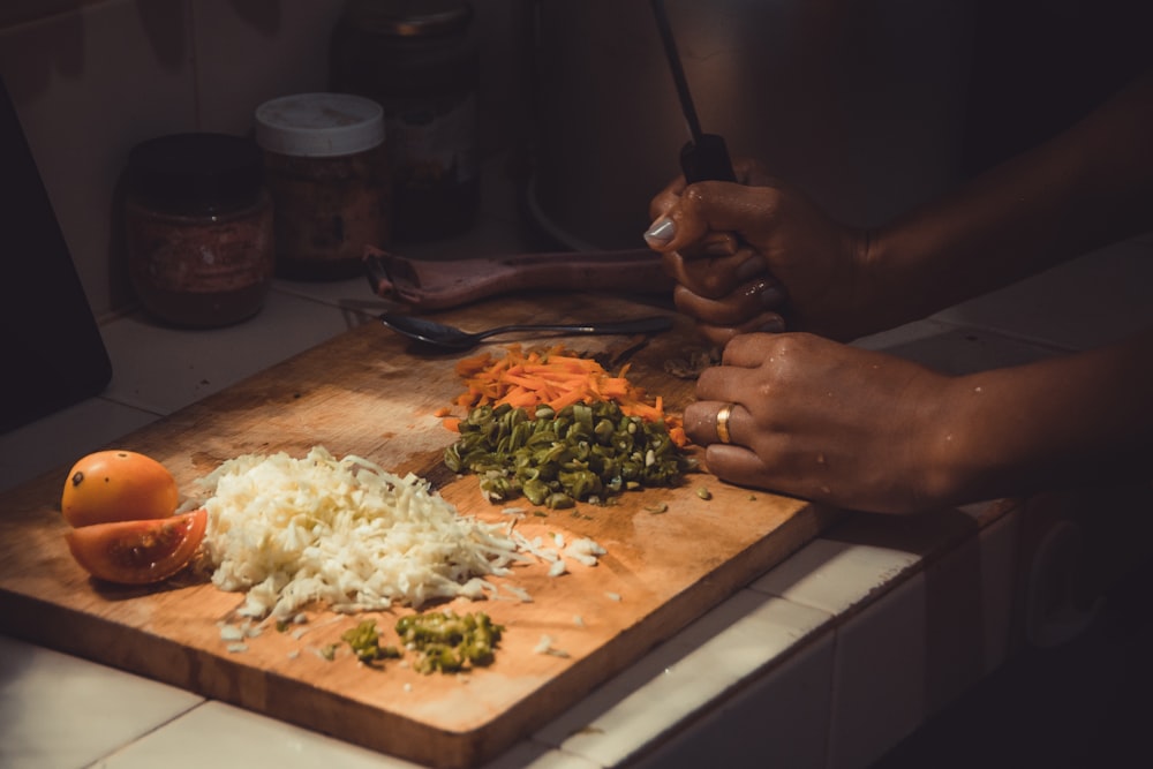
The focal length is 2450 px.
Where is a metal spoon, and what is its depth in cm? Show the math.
Position in the image: (475, 338)
Edges: (381, 322), (671, 326)
Span in pixels = sqrt((671 - 381)**2 + (326 - 322)**2) = 290 px
Actual span ~ 18.1 cm
Depth = focal length * actual span / span in pixels = 2450 * 18.1 / 290 = 152.9 cm
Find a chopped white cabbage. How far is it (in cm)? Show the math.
Position in the image: (340, 536)
Edges: (209, 520), (522, 557)
Span in pixels = sqrt((522 - 209)**2 + (557 - 520)**2) = 315 px
Actual span ~ 16.5 cm
Depth = focal length * actual span / span in pixels = 2450 * 16.5 / 315 = 128.3 cm
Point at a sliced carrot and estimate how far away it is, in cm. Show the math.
Position in the image: (554, 384)
Edges: (457, 370), (678, 416)
Span in pixels = sqrt((678 - 457)**2 + (416 - 370)**2) = 226 px
Actual span ~ 13.4 cm
Depth = focal length * actual span / span in pixels = 2450 * 13.4 / 226 = 145.3 cm
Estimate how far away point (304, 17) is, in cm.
168.8
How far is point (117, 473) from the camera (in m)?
1.29
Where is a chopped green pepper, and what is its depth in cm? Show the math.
Position in the image: (564, 454)
Edges: (446, 450), (695, 464)
Span in pixels = sqrt((695 - 446)**2 + (464 - 450)**2) = 249 px
Actual span ~ 14.1 cm
Depth = focal length * actual span / span in pixels = 2450 * 14.1 / 249 = 138.7 cm
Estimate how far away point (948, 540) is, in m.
1.37
